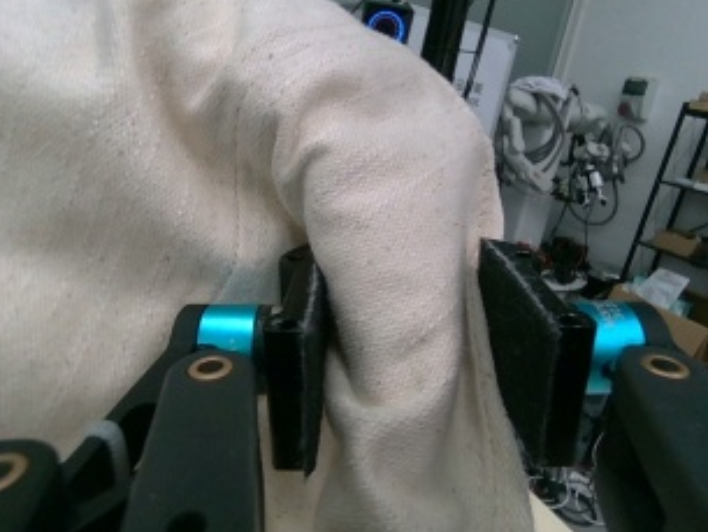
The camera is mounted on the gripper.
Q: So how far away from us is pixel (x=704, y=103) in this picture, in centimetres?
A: 265.4 centimetres.
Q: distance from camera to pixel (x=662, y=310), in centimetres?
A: 239.9 centimetres.
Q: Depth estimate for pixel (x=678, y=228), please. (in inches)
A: 118.7 inches.
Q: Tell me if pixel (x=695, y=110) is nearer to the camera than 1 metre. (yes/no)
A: No.
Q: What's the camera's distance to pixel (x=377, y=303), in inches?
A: 3.6 inches.
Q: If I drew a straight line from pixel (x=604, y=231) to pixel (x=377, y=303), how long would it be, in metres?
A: 3.610 metres.
